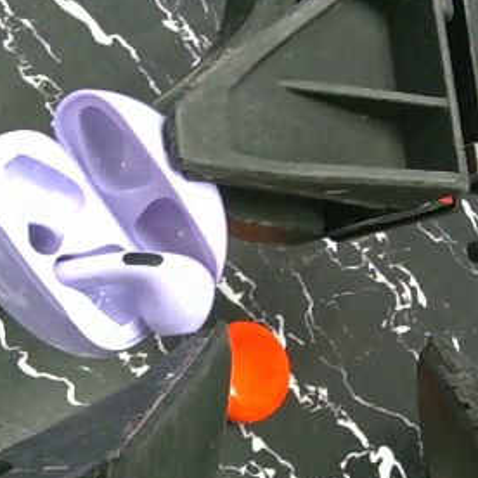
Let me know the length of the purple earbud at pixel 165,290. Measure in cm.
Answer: 3 centimetres.
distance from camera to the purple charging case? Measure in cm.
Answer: 13 centimetres.
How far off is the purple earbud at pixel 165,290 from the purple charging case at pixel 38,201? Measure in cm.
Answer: 3 centimetres.
